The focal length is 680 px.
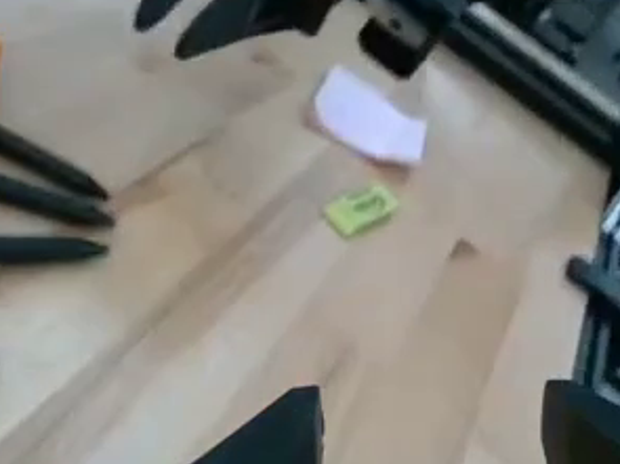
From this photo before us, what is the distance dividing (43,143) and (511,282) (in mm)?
261

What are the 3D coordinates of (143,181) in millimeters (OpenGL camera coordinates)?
(-74, 22, -315)

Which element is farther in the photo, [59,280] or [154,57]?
[154,57]

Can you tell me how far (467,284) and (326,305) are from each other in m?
0.10

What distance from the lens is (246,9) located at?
0.29 metres

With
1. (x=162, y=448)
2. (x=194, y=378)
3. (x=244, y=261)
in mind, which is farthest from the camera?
(x=244, y=261)

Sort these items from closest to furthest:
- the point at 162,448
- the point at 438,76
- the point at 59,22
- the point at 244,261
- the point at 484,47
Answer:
the point at 162,448
the point at 244,261
the point at 59,22
the point at 438,76
the point at 484,47

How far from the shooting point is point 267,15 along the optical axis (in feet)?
1.01

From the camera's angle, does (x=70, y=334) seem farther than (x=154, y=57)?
No

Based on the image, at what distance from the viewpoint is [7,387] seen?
219mm

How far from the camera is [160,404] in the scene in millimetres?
239

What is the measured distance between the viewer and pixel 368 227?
0.37 m

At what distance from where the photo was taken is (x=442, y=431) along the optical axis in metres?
0.29

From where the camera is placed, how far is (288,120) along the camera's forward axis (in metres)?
0.41

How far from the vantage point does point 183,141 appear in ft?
1.15

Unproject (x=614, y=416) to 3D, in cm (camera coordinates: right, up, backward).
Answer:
(4.0, -2.4, -8.4)

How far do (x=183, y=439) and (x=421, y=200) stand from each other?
0.23 metres

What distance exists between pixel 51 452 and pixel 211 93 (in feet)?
0.76

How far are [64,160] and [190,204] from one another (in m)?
0.06

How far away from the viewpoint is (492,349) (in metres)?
0.34

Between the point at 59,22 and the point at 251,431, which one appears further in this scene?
the point at 59,22

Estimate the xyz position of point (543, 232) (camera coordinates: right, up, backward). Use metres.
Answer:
(0.162, 0.000, -0.462)

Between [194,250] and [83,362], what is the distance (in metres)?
0.08
